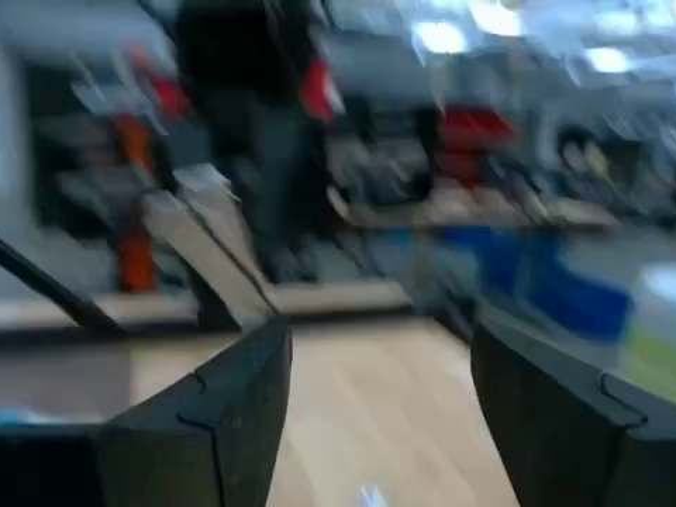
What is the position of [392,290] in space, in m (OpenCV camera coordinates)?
(0.104, 0.072, 0.876)

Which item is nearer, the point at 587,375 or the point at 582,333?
the point at 587,375

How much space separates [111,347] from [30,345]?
10.4cm

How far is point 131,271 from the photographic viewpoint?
2304mm

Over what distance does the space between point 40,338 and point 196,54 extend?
21.85 inches

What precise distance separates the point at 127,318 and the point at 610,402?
68.8 centimetres

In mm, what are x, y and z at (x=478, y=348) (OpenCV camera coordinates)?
(31, 21, 99)

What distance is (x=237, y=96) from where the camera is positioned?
21.6 centimetres

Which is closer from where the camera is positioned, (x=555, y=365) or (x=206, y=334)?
(x=555, y=365)

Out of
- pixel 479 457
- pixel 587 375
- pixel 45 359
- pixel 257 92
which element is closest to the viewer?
pixel 587 375

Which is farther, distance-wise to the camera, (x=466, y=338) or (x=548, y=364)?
(x=466, y=338)

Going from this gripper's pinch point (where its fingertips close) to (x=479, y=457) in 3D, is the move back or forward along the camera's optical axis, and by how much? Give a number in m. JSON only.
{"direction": "forward", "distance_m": 0.332}

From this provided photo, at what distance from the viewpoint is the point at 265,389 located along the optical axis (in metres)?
0.079

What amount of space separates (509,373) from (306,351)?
1.879 feet

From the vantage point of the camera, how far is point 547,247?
10.524 feet

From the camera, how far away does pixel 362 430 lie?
0.473 m

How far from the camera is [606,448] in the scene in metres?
0.060

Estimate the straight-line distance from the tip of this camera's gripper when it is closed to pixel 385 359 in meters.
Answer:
0.540

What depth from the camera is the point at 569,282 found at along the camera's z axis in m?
3.028

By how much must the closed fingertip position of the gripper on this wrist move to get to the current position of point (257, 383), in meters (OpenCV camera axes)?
(-0.023, 0.002, -0.035)

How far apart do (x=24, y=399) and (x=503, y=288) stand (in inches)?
130.40

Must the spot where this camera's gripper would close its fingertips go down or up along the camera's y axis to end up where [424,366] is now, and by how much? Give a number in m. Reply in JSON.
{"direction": "down", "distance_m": 0.135}

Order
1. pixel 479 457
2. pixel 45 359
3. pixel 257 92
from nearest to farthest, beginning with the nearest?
pixel 257 92 < pixel 479 457 < pixel 45 359

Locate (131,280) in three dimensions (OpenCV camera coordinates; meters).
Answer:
(-1.055, 0.140, 2.308)

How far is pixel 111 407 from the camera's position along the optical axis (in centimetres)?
48.4

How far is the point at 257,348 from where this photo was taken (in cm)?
8.5

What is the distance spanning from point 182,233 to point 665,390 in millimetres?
307
